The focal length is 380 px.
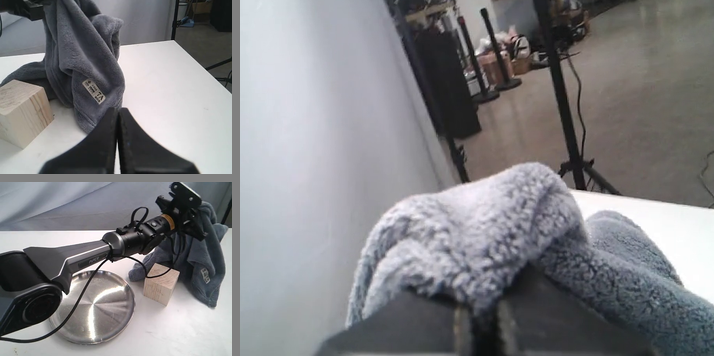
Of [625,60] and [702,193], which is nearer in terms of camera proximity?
[702,193]

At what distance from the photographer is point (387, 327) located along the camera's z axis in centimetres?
6.2

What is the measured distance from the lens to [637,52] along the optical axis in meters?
3.433

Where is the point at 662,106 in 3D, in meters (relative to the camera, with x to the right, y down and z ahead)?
(1.163, -0.448, 2.435)

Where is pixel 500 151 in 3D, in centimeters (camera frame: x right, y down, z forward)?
(16.3, -17.9, 266.2)

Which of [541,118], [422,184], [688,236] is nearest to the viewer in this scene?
[688,236]

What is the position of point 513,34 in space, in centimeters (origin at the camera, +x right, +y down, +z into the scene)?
(39.4, -157.9, 418.6)

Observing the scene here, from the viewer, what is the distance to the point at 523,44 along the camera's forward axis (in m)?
4.115

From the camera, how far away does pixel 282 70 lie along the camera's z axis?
0.688m

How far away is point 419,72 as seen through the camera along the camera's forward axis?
92.2cm

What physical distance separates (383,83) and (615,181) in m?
1.395

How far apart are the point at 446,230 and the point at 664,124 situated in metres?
2.420

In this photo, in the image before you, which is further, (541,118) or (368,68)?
(541,118)

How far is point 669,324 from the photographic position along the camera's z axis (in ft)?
0.335

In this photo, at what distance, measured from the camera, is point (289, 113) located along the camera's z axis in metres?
0.703

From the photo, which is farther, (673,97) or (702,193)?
(673,97)

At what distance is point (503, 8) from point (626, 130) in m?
2.458

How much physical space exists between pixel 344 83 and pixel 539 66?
12.110ft

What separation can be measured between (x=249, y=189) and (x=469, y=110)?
96.73 inches

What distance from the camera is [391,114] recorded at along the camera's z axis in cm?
84.3

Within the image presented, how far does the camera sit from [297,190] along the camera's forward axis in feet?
2.387

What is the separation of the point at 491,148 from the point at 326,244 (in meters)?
2.073

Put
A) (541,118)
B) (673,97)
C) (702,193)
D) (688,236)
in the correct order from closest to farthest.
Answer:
(688,236)
(702,193)
(673,97)
(541,118)
